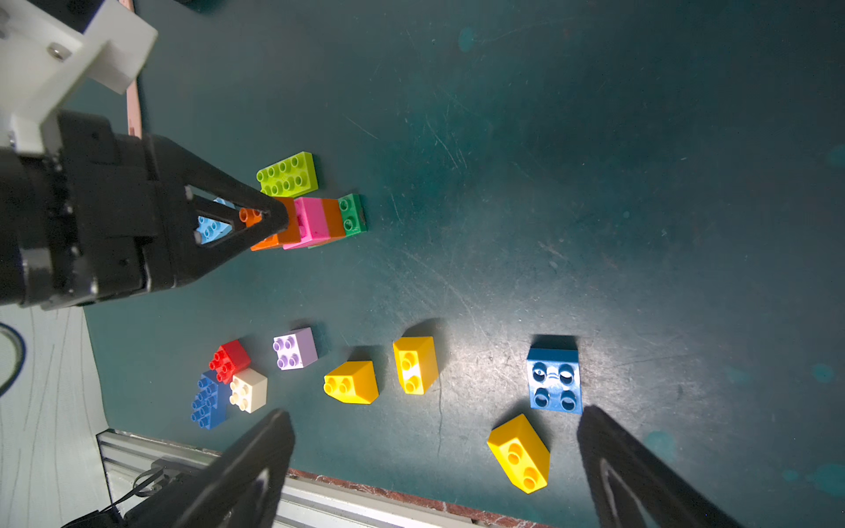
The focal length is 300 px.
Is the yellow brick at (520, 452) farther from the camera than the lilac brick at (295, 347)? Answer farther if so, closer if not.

closer

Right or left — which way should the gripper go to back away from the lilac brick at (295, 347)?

right

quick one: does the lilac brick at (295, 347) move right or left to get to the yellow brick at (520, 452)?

right

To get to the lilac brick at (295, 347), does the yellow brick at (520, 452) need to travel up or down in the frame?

up

